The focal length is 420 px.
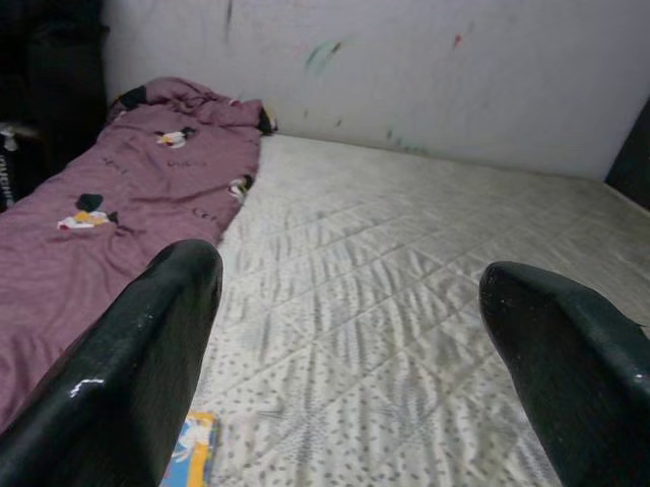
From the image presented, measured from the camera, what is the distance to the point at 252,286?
2.344 feet

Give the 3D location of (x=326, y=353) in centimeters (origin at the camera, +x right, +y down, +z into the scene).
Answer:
(0.2, 16.4, 60.6)

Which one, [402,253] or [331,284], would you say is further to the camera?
[402,253]

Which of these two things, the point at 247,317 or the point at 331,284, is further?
the point at 331,284

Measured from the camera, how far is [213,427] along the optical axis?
0.47 m

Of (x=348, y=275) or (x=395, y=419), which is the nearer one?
(x=395, y=419)

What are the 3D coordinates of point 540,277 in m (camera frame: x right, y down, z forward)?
(0.045, 0.007, 0.085)

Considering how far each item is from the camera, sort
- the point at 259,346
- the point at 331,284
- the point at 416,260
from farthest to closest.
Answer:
the point at 416,260, the point at 331,284, the point at 259,346

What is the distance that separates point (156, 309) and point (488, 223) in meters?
1.11

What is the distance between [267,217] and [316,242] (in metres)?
0.14

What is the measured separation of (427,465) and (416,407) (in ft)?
0.26

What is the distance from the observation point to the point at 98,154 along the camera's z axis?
1.00m

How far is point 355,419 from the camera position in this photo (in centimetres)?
52.0

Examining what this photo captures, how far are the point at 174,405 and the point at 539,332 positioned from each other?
70 millimetres

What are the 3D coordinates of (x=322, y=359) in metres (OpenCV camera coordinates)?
(-0.004, 0.170, 0.596)

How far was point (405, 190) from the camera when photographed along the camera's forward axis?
1194mm

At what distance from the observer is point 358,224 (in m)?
0.96

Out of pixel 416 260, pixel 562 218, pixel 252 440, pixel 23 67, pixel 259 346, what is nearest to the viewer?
pixel 252 440

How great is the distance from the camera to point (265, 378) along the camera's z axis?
55.4cm

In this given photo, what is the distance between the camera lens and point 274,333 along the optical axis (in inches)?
24.71

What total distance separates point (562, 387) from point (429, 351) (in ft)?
1.97

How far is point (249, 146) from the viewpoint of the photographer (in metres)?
1.20
